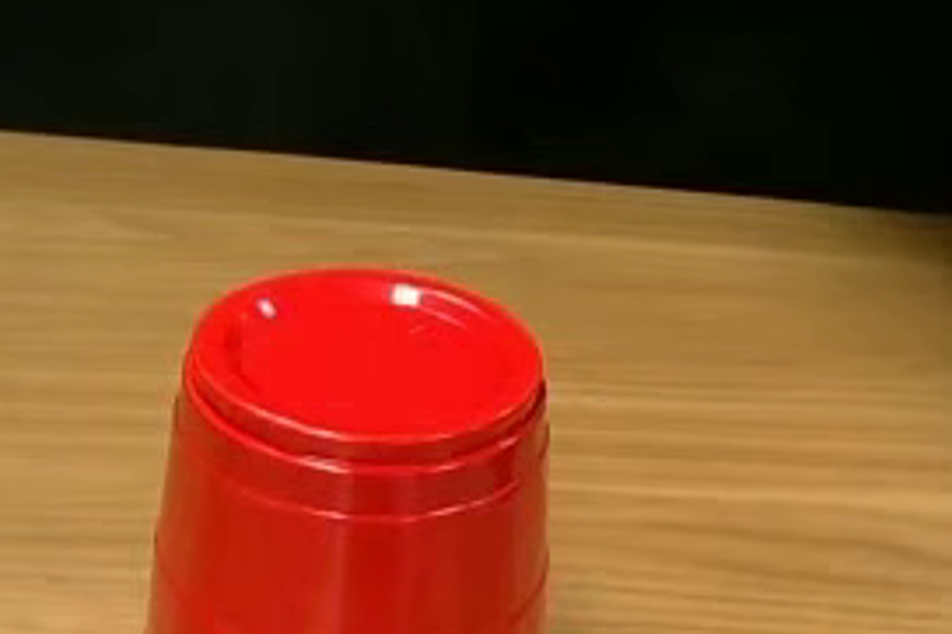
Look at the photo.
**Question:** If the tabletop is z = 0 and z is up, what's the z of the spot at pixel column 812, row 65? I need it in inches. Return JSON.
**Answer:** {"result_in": 2.0}

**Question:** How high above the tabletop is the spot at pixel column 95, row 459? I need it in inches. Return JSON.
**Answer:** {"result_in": 0.0}

